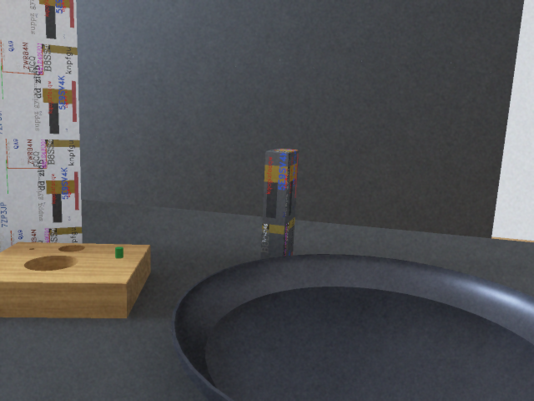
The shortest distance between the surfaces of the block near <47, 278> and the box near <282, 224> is 9.3 cm.
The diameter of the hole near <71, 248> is 1.9 cm.
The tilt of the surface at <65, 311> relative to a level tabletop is 90 degrees.
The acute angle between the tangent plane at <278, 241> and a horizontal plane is 90 degrees.
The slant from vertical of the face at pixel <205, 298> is 37 degrees.
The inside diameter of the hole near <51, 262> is 3.5 cm.
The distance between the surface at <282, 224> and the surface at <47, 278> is 17.9 cm.
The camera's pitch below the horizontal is 10 degrees.
